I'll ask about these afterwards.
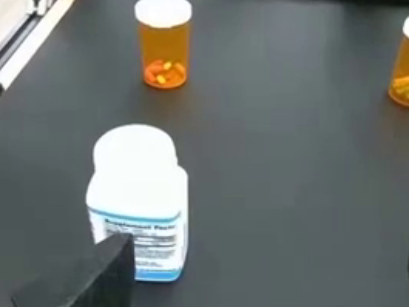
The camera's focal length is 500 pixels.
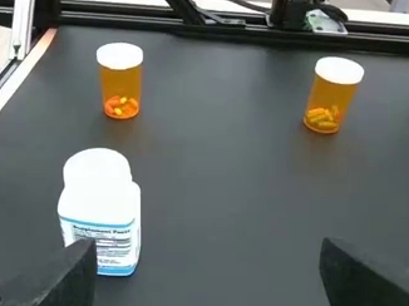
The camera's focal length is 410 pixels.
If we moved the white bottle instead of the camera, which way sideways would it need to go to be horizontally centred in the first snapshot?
Right
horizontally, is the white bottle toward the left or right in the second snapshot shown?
Left
